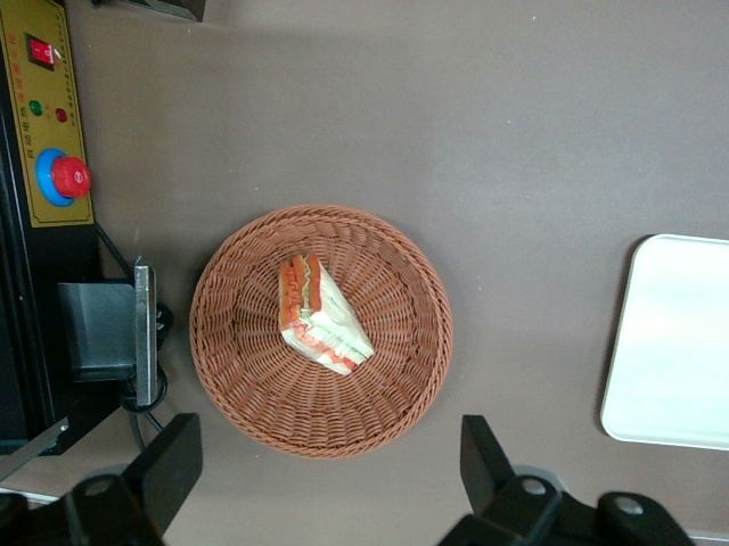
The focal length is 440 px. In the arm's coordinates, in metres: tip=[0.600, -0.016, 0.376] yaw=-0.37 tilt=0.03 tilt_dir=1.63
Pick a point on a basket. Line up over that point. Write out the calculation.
Basket: at (308, 410)
Spot straight below the gripper: (359, 282)
Gap right in the picture ≈ -0.067 m
Gap up in the picture ≈ -0.161 m
Picture right, in the arm's axes = (cos(yaw), sin(yaw)) = (cos(-0.37), sin(-0.37)) = (0.932, -0.362)
Picture up, in the arm's axes = (-sin(yaw), cos(yaw)) = (0.362, 0.932)
Move = gap right · picture right + gap up · picture up = -0.067 · (0.932, -0.362) + (-0.161) · (0.362, 0.932) = (-0.121, -0.126) m
Target = tip + move = (0.600, -0.016) + (-0.121, -0.126) = (0.479, -0.142) m
Length of the move = √((-0.121)² + (-0.126)²) = 0.175 m
Lined up before the move (within 0.02 m)? 0.175 ≥ 0.02, so no
